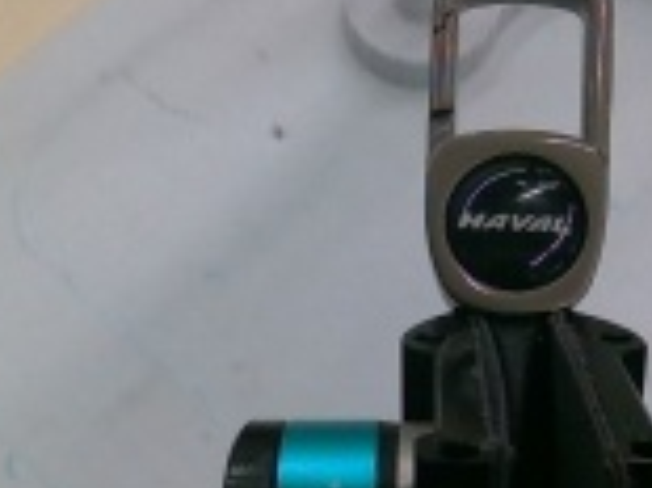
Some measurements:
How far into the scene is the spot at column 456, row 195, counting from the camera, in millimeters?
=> Around 132 mm
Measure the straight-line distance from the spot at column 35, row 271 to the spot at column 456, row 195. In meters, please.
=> Around 0.240 m
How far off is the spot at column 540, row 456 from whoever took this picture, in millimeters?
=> Around 104 mm
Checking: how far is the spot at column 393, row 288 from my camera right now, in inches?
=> Around 12.8 in
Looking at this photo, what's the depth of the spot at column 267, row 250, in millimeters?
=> Around 335 mm
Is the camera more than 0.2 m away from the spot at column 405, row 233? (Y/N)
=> Y
